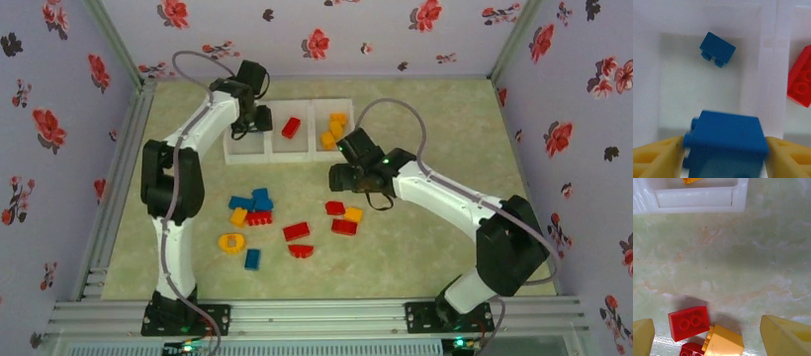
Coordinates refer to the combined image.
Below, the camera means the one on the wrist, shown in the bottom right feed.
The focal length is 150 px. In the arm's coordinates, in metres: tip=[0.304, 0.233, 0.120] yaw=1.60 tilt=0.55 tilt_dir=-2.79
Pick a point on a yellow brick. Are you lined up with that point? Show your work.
Yellow brick: pixel (724, 345)
Spot straight below the gripper: (721, 299)
Offset right in the picture: about 0.005 m
Offset up in the picture: about -0.047 m
Picture right, in the arm's axes = (cos(yaw), sin(yaw)) = (cos(1.60), sin(1.60)) = (-0.029, 1.000)
Picture up, in the arm's axes = (-sin(yaw), cos(yaw)) = (-1.000, -0.029)
Move = offset right * picture right + offset up * picture up = 0.005 * (-0.029, 1.000) + (-0.047) * (-1.000, -0.029) = (0.047, 0.006) m
Goal = tip + move = (0.304, 0.233) + (0.047, 0.006) = (0.351, 0.239) m
Distance to move = sqrt(0.047^2 + 0.006^2) = 0.047 m
Lined up (within 0.02 m)? 0.047 >= 0.02, so no
